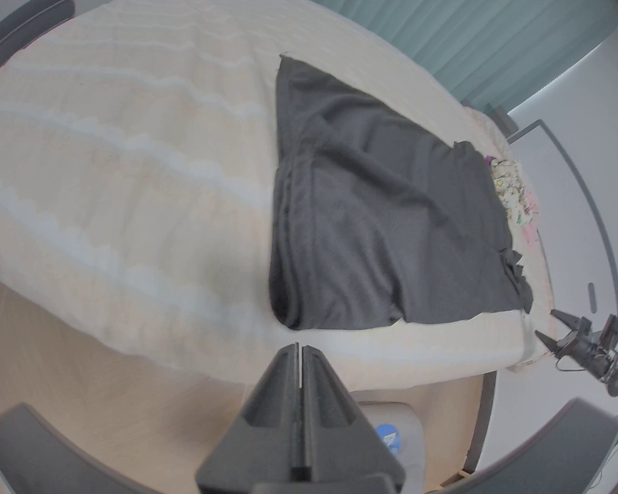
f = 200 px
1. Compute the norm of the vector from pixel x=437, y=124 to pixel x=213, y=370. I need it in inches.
24 inches
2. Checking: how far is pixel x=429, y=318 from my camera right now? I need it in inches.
6 inches
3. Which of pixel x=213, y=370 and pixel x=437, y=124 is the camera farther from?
Pixel x=437, y=124
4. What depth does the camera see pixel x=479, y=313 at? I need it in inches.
8 inches
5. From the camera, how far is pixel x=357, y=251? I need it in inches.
5 inches
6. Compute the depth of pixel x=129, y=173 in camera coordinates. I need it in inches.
4 inches
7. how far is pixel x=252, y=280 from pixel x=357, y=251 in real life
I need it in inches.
3 inches
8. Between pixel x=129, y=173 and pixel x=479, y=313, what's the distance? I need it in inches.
14 inches
